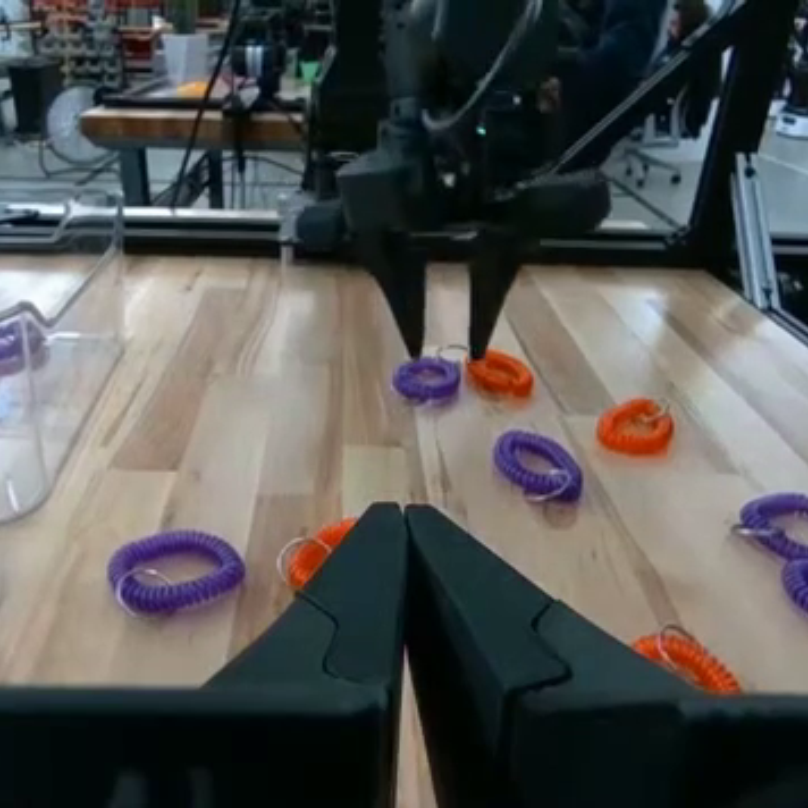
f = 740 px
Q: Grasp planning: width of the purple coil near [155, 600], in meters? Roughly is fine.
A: 0.05 meters.
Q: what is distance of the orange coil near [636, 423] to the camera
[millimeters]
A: 435 millimeters.
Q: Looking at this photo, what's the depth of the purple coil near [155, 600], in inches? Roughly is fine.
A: 12 inches.
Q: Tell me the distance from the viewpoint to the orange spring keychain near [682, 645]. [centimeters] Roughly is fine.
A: 27 centimeters.
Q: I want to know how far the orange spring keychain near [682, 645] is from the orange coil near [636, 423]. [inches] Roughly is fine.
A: 7 inches.
